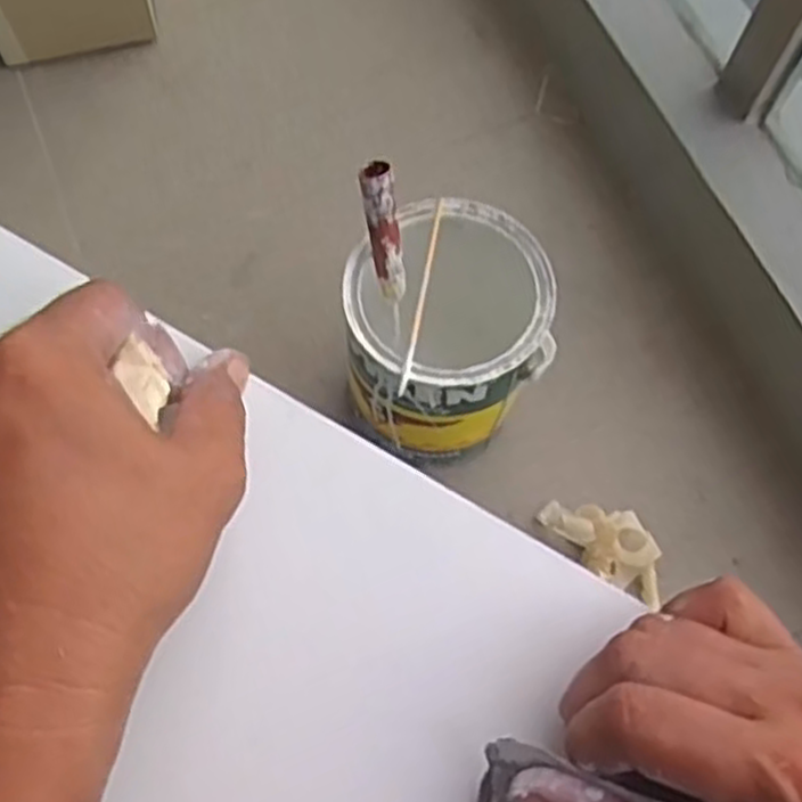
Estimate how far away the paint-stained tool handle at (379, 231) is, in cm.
70.1
